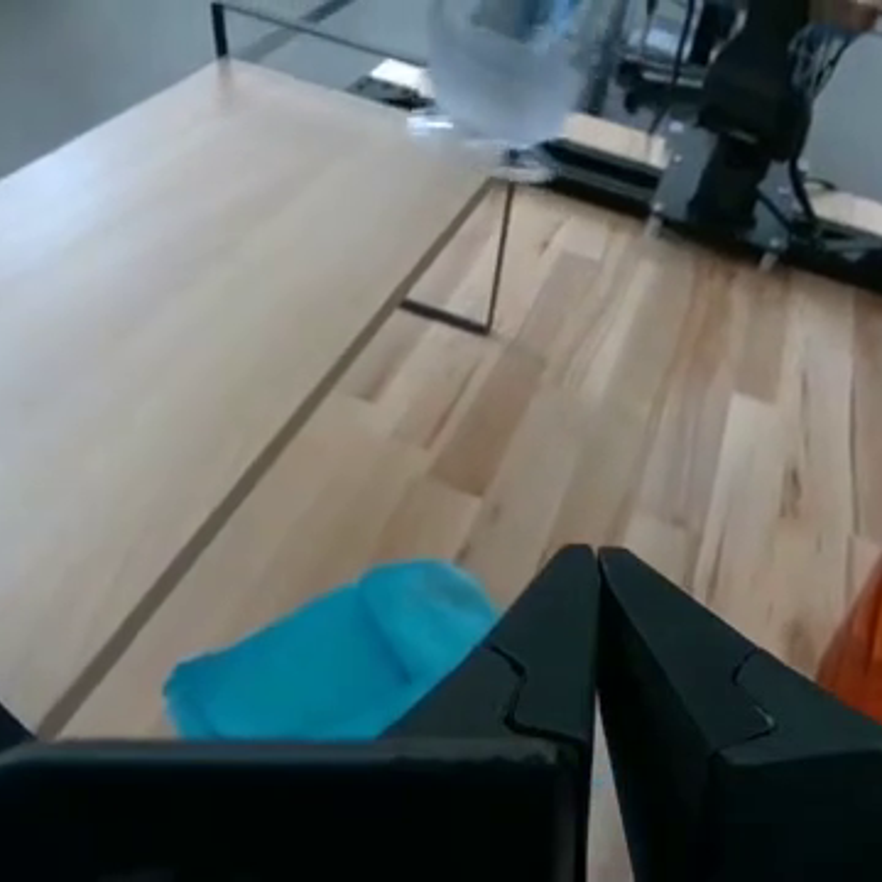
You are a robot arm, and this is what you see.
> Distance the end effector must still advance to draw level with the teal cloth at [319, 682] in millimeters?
around 204 mm
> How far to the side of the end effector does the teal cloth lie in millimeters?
left 108 mm
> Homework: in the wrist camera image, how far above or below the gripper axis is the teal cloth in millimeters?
down 166 mm
